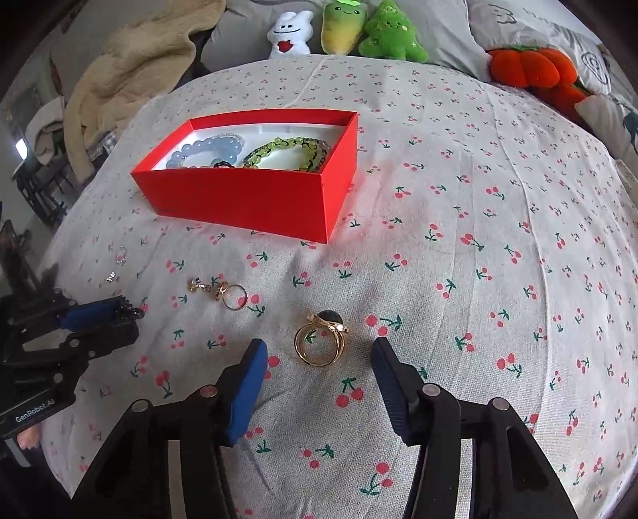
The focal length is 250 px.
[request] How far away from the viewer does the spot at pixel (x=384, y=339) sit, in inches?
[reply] approximately 4.4in
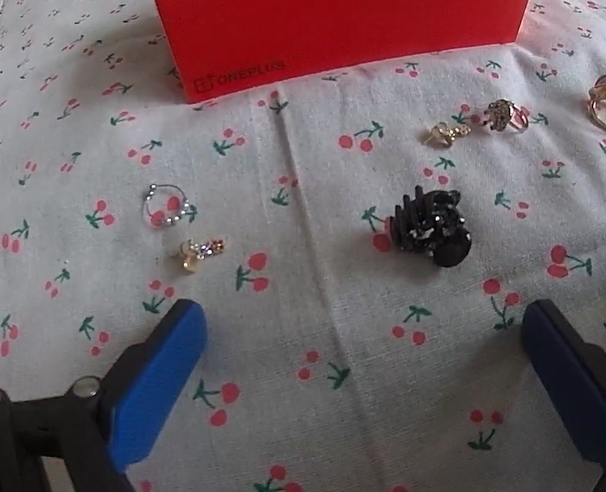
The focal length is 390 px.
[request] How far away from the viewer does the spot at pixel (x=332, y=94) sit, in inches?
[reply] approximately 6.0in
